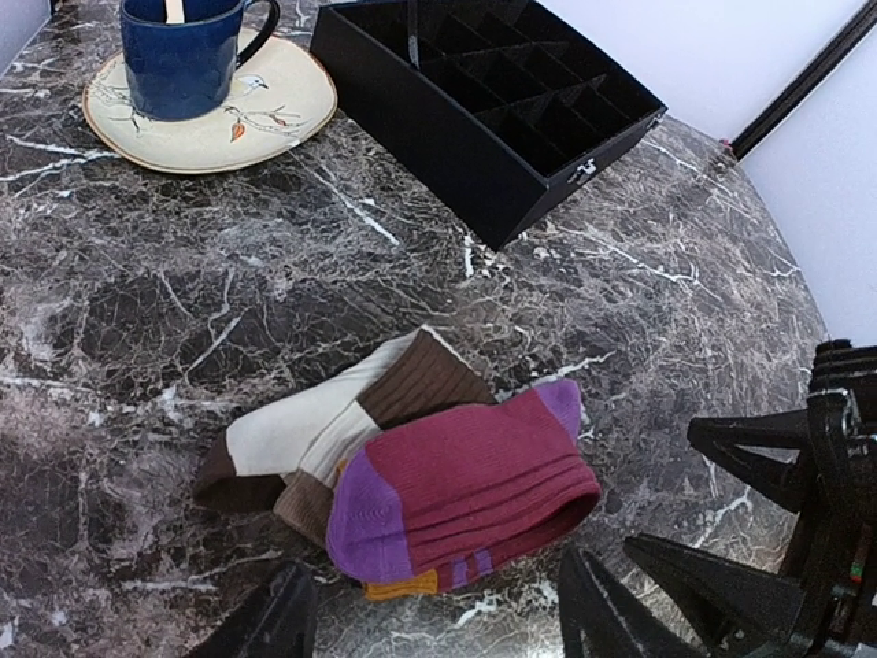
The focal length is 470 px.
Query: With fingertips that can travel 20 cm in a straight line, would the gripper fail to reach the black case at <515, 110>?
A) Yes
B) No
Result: A)
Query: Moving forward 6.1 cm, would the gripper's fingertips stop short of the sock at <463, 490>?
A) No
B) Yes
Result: B)
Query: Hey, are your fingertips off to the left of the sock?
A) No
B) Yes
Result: B)
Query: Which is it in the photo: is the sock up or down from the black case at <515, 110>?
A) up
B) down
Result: B)
